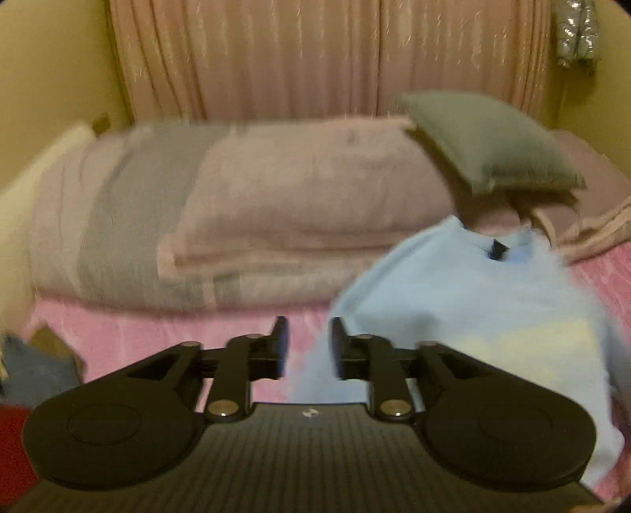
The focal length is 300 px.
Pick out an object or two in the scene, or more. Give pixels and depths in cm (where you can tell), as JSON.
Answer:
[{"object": "pink-sheeted bed", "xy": [158, 328], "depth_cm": 51.7}, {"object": "folded pinkish blankets", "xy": [300, 190], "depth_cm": 50.7}, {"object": "light blue cotton T-shirt", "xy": [454, 300]}]

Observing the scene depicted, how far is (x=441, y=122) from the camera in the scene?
0.512 meters

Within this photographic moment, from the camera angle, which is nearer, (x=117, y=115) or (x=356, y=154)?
(x=356, y=154)

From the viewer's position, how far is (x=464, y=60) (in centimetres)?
117.9

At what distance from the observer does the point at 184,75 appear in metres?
1.195

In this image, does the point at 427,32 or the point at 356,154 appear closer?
the point at 356,154

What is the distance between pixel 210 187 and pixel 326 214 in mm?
222

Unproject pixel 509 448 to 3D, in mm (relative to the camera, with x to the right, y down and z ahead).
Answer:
(40, 40, 39)

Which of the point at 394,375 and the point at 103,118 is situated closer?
the point at 394,375

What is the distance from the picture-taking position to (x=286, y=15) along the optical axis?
1.047 metres

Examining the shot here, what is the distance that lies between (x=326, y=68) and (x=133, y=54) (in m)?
1.005

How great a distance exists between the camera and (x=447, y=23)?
104.4 centimetres

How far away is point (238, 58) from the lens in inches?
46.40

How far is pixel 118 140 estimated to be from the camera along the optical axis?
0.742m

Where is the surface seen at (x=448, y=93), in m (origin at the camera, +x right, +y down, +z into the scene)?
(0.340, -0.383, 0.587)

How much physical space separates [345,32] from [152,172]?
1.123m

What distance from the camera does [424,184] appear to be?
20.23 inches

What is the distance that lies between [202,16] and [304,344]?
1.440m
